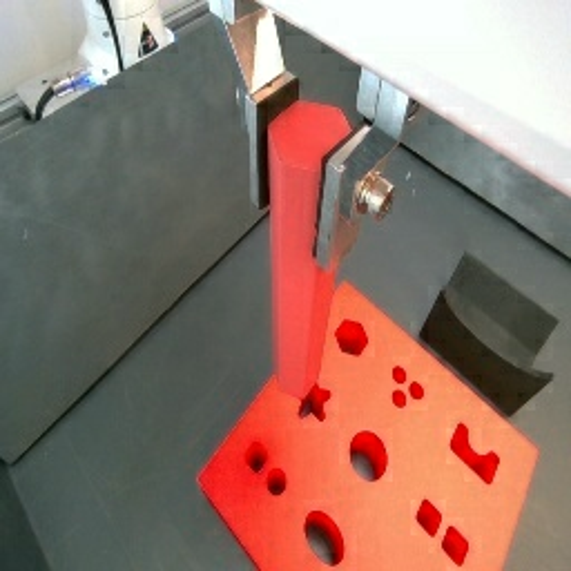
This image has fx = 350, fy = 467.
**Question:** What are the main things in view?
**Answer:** gripper jaws, red peg, red board with holes, dark curved block, white equipment, grey panels

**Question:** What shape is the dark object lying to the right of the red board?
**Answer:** It is a block with a concave, curved side.

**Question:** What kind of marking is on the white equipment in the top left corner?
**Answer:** a dark triangle

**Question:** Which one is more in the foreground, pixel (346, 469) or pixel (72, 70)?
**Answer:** pixel (346, 469)

